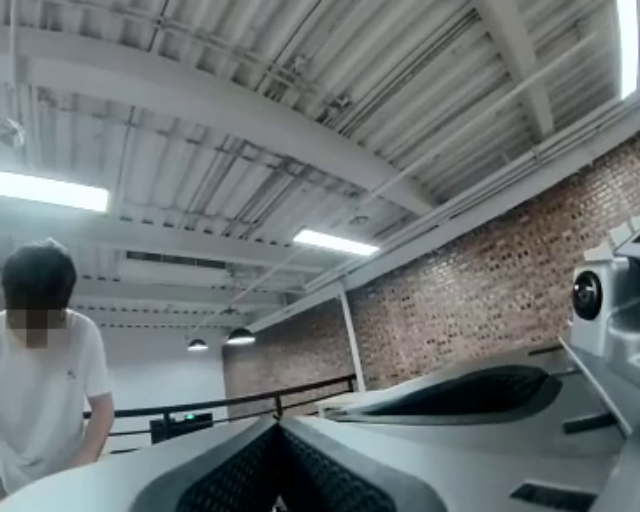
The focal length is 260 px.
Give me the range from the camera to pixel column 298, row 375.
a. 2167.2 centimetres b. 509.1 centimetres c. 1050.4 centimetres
b
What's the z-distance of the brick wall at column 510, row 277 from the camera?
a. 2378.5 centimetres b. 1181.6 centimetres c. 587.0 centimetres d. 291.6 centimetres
d
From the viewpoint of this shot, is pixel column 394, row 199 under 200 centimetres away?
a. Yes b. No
b
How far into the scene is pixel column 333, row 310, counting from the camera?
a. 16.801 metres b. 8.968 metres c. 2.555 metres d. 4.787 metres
d
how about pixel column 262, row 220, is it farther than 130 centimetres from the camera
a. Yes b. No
a
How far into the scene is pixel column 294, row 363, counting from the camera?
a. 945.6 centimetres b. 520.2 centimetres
b
